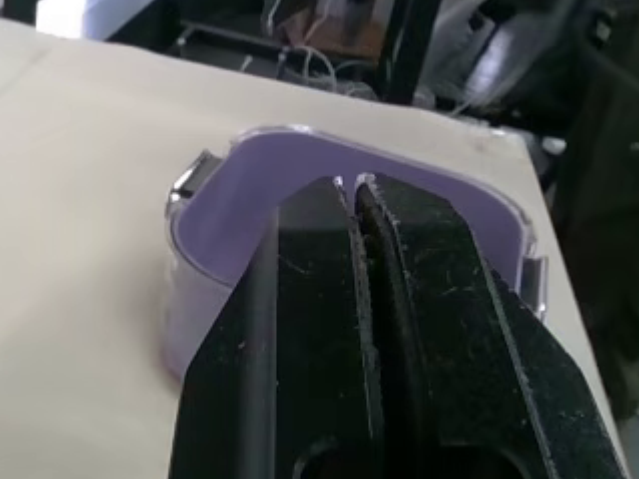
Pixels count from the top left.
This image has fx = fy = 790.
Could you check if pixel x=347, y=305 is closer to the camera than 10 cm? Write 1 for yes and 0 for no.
1
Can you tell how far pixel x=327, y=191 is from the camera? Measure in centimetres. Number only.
9
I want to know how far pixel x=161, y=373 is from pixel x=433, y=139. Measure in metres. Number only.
0.35
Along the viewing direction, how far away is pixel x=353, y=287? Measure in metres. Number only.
0.07
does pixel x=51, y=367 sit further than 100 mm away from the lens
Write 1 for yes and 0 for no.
1
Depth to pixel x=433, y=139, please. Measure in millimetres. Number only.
636
